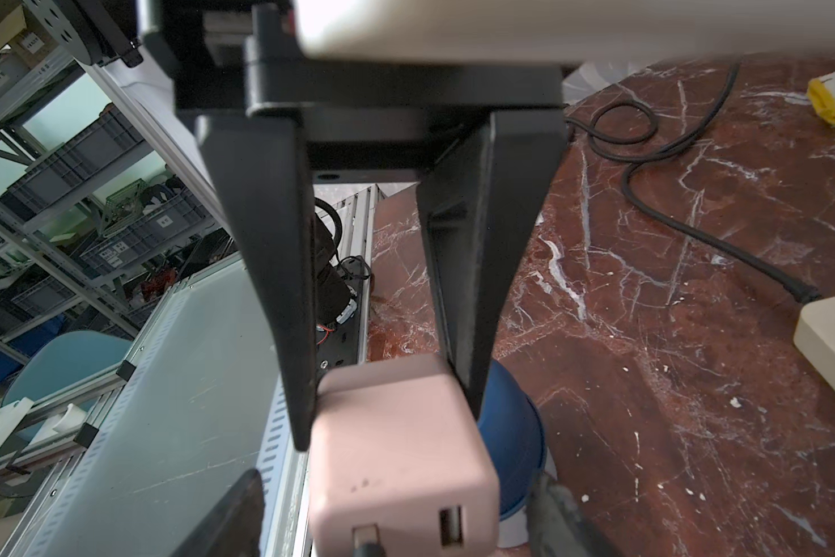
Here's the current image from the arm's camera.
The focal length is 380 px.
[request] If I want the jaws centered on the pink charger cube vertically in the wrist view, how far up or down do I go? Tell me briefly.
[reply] Estimate: 0.6 inches up.
